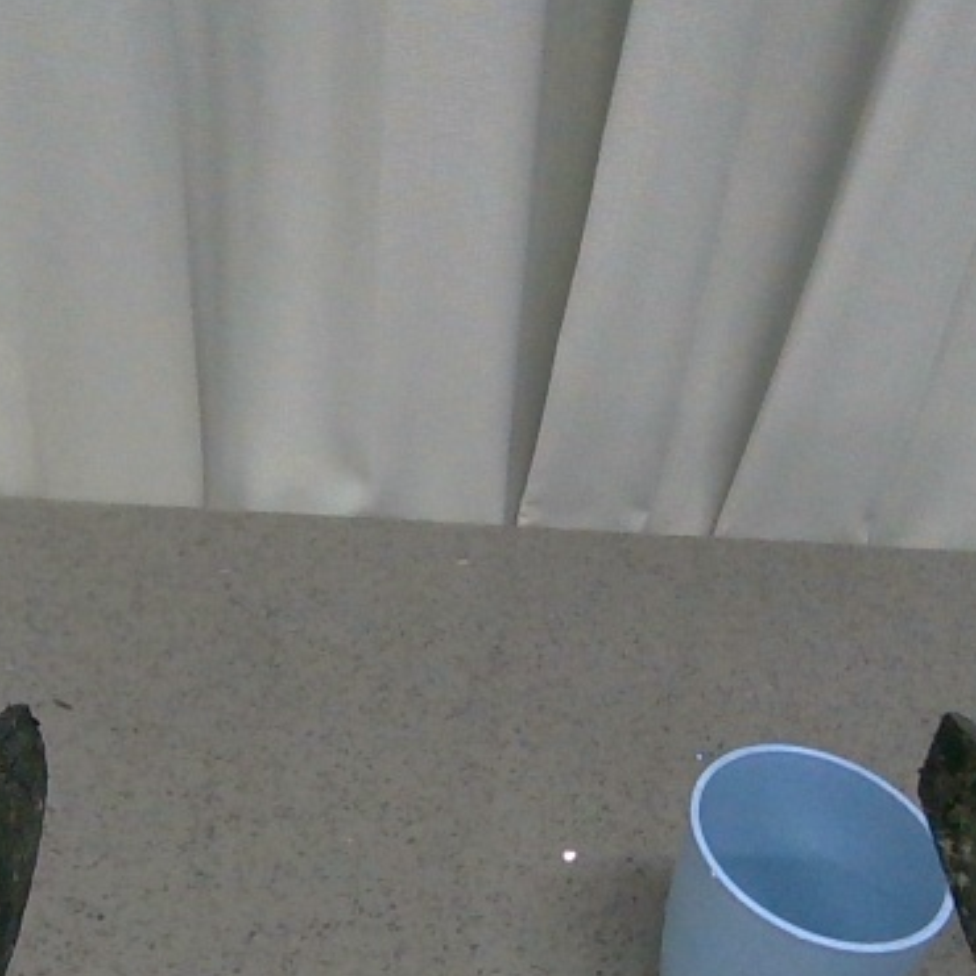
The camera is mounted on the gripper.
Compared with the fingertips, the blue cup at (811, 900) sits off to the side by 0.146 meters right.
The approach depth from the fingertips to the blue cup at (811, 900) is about 0.185 meters.
